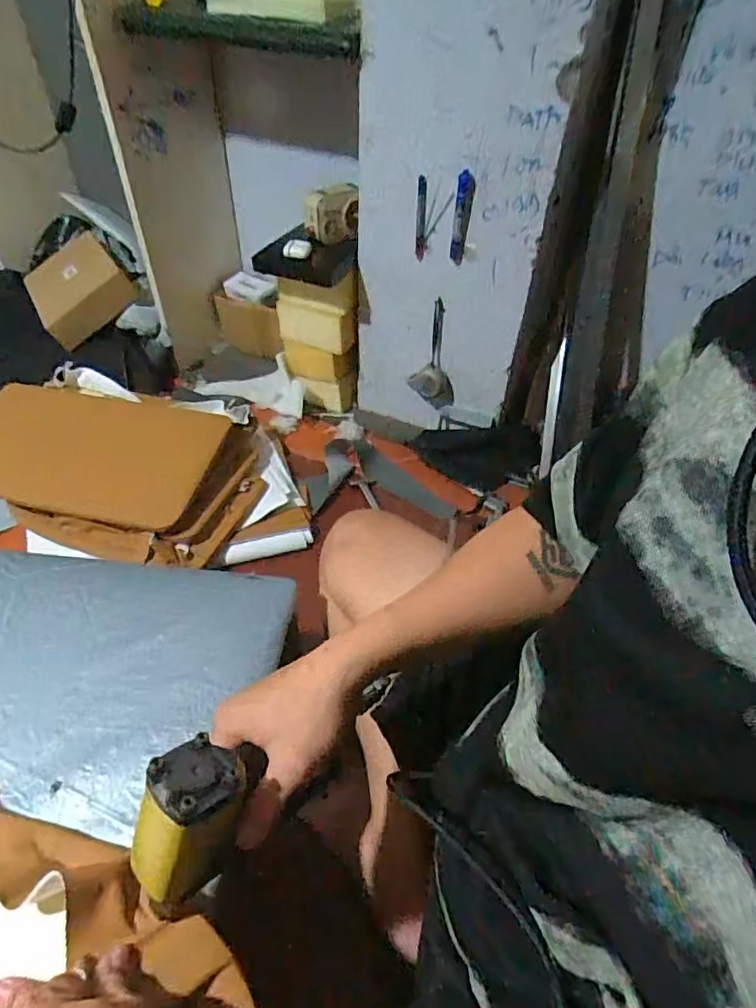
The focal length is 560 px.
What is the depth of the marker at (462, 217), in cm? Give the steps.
Opposite edges: (468, 170), (456, 266)
Physical size across the view: about 17.0 cm
Size in the image = sqrt((468 - 456)^2 + (266 - 170)^2) = 97 px
Distance from the camera = focal length * physical size / size in the image = 560 * 17.0 / 97 = 98.1 cm
